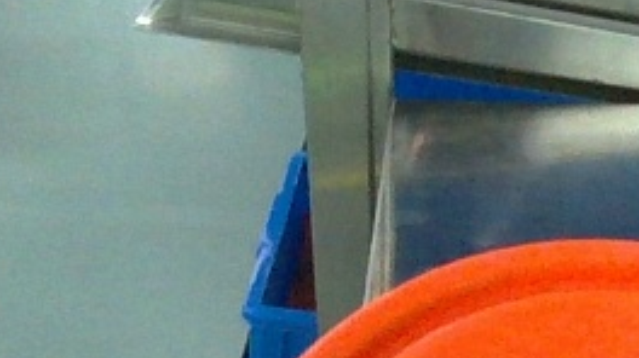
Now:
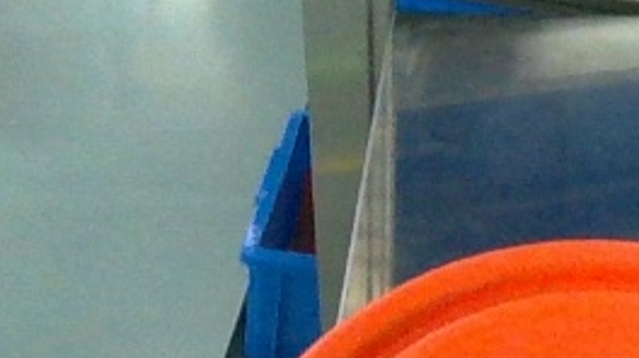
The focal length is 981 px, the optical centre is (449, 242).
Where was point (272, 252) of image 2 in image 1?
[273, 309]
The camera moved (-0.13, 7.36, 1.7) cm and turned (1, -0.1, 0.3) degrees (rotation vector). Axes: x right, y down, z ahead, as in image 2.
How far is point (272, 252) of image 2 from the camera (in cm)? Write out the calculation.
Same point in image 1: (273, 309)
Lens distortion: small
Corrected for the turn = (273, 309) rotated by (-1, 0.1, -0.3) degrees = (275, 327)
Disparity in y = 327 - 252 = 75 px
Pixels from centre = 327 - 242 = 85 px
Depth = (focal length * move down - pixels from centre * move ahead) / disparity = (981 * 7.36 - 85 * 1.7) / 75 = (7220.16 - 144.5) / 75 = 7075.66 / 75 = 94.3 cm
